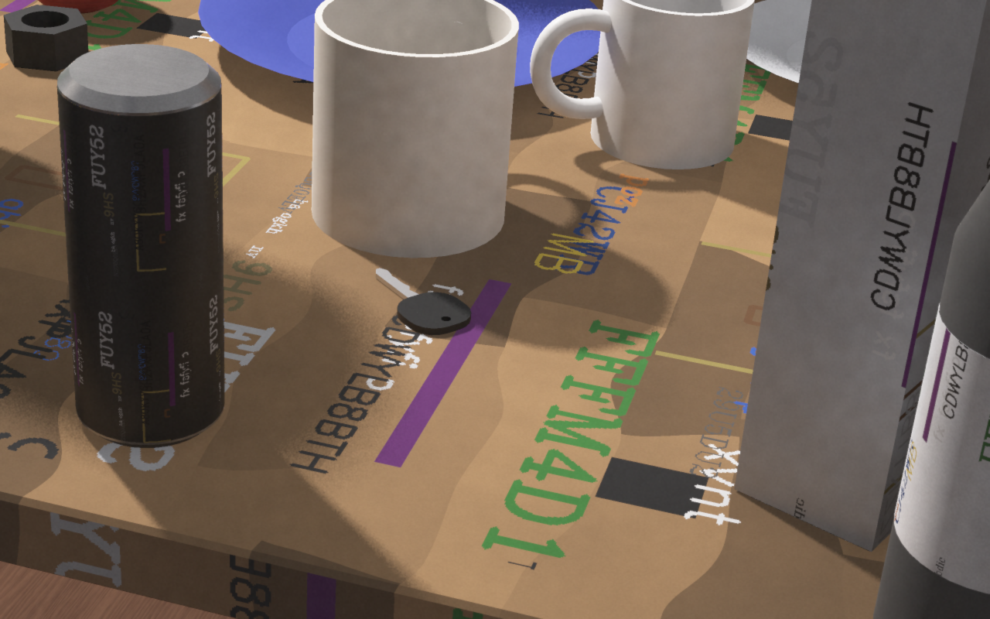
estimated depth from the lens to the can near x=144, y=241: 59.2cm
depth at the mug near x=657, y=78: 85.0cm
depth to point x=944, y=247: 56.0cm
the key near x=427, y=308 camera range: 73.1cm
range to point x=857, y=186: 56.2cm
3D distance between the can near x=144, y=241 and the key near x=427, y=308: 16.5cm
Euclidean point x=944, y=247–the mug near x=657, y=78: 31.0cm
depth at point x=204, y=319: 62.0cm
